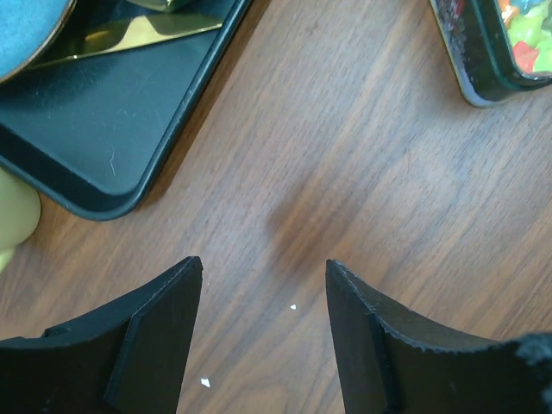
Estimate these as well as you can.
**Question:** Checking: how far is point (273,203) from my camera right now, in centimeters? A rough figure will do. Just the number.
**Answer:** 22

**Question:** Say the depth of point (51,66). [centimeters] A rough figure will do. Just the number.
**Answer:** 23

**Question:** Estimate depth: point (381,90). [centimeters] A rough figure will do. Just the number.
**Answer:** 21

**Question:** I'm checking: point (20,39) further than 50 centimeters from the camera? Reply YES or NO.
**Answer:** NO.

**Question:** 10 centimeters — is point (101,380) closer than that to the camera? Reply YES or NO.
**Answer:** YES.

